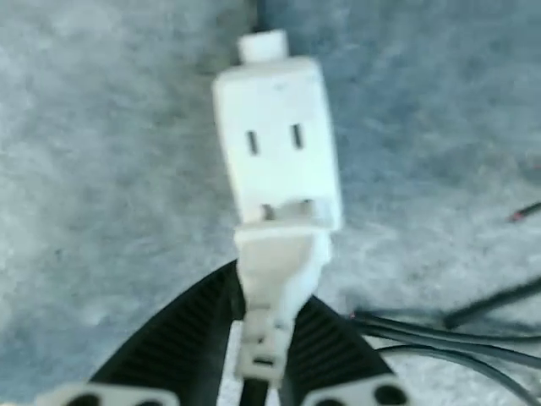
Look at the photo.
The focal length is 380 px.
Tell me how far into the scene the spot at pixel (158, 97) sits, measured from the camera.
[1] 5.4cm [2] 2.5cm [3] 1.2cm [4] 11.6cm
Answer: 4
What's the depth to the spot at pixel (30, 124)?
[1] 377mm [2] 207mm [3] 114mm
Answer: 3
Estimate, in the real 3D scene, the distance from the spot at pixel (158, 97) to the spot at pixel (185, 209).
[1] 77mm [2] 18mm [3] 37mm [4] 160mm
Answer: 3
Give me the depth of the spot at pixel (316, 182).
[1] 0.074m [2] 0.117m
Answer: 2
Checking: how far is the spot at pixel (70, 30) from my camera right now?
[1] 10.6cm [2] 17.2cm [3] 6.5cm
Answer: 1
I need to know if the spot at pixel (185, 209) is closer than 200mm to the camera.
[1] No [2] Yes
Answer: 2
